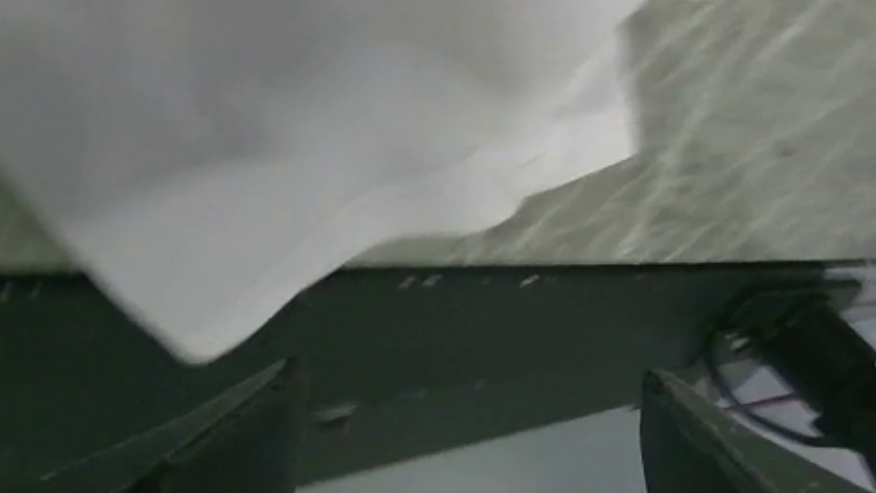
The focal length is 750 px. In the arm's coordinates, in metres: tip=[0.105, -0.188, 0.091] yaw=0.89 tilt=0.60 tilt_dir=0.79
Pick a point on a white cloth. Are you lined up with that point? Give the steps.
White cloth: at (248, 58)
Going straight down, the gripper lands at: (292, 135)
Offset right in the image ≈ -0.004 m
Offset up in the image ≈ 0.026 m
Image right, in the arm's axes = (cos(yaw), sin(yaw)) = (cos(0.89), sin(0.89)) = (0.629, 0.777)
Image up, in the arm's axes = (-sin(yaw), cos(yaw)) = (-0.777, 0.629)
Move = offset right · image right + offset up · image up = -0.004 · (0.629, 0.777) + 0.026 · (-0.777, 0.629) = (-0.023, 0.013) m
Target = tip + move = (0.105, -0.188) + (-0.023, 0.013) = (0.082, -0.175) m
Distance to move = √((-0.023)² + 0.013²) = 0.026 m
Lined up (within 0.02 m)? 0.026 ≥ 0.02, so no
